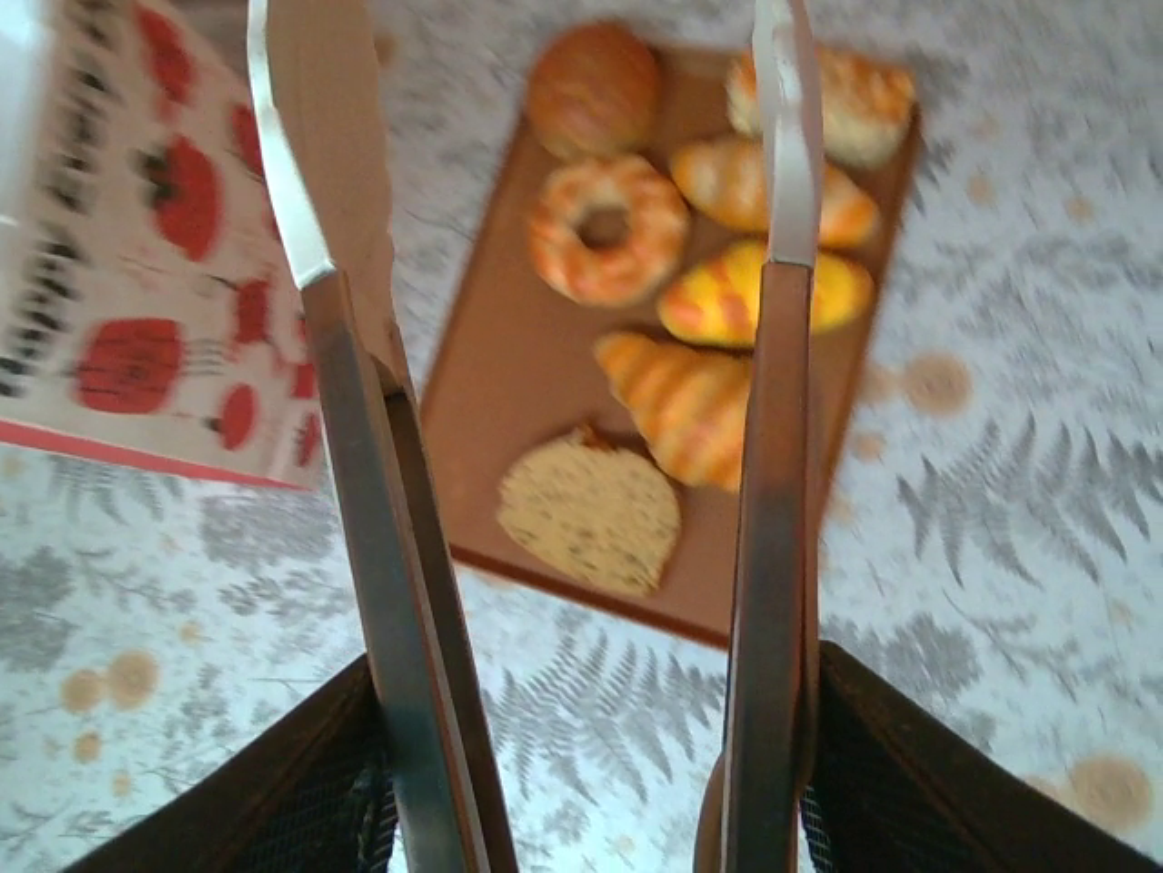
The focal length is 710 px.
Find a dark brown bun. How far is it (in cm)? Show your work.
Pixel: (595, 82)
Edges: (526, 95), (660, 83)
Size in the image = sqrt((660 - 526)^2 + (95 - 83)^2) = 135 px
Actual size ≈ 9.1 cm
Depth = focal length * actual size / size in the image = 710 * 9.1 / 135 = 47.9 cm
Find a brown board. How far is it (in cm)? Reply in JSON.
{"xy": [518, 381], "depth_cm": 47.1}
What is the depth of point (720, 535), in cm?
43.1
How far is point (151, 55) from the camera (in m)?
0.31
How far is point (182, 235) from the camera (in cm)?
32.2
